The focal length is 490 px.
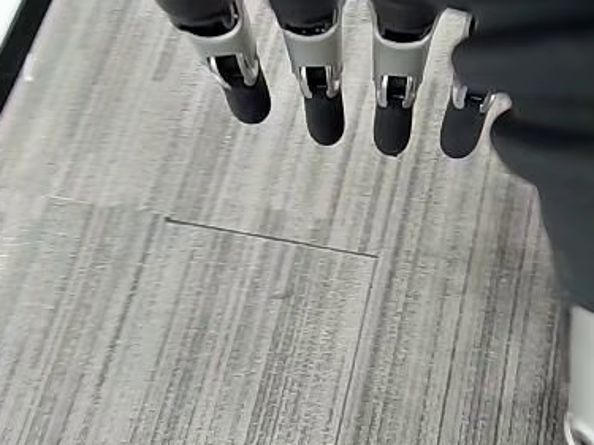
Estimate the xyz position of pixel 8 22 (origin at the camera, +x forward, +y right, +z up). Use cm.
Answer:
(87.9, -44.8, 31.1)

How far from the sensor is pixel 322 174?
68.4 centimetres

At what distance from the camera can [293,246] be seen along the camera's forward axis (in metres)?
0.657

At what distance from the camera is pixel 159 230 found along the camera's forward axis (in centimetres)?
71.5

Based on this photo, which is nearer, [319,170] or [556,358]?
[556,358]

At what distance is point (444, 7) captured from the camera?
65mm

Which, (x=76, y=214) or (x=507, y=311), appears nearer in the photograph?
(x=507, y=311)

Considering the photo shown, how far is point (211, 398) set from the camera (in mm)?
612

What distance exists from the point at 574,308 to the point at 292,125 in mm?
678

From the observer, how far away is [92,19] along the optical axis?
89.0 cm

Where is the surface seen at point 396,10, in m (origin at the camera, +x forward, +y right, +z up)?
(0.117, 0.023, 0.049)

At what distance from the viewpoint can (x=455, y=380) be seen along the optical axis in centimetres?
54.5

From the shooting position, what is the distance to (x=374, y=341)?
0.586 metres

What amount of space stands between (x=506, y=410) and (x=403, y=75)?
1.595ft

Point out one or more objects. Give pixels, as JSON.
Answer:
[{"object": "grey carpet", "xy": [187, 380]}]

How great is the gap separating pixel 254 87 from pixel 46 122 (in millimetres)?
765

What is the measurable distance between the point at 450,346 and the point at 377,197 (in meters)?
0.215

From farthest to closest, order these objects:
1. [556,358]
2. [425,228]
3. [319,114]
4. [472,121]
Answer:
[425,228] > [556,358] > [319,114] > [472,121]
